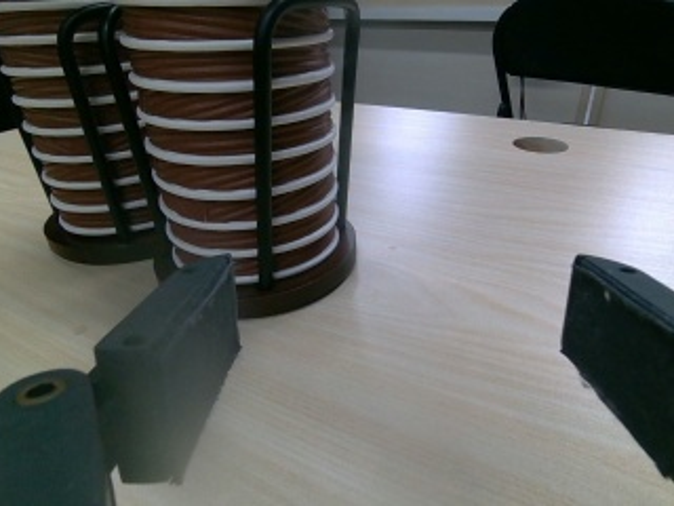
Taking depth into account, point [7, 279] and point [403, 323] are 22 cm apart.
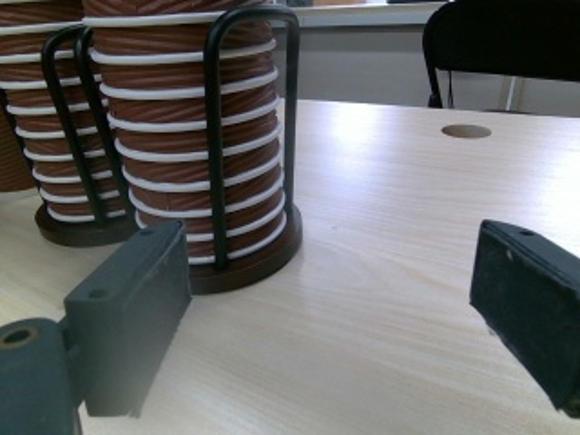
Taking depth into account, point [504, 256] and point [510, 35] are 96 cm apart.
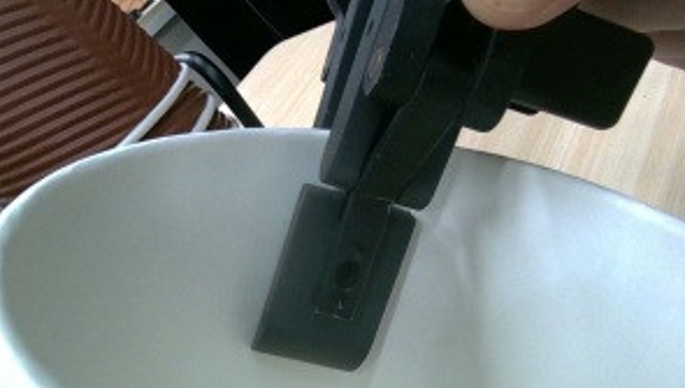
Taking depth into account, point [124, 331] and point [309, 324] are 3 cm apart.
